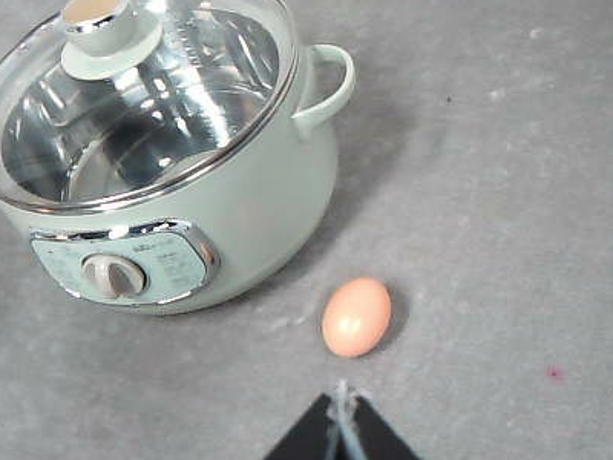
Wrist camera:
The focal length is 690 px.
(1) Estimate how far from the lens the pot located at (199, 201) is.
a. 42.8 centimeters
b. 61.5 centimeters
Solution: a
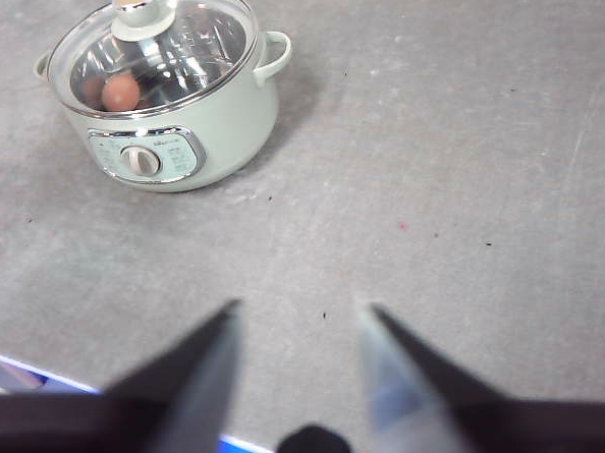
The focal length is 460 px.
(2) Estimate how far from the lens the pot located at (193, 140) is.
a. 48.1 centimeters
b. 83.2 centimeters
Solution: a
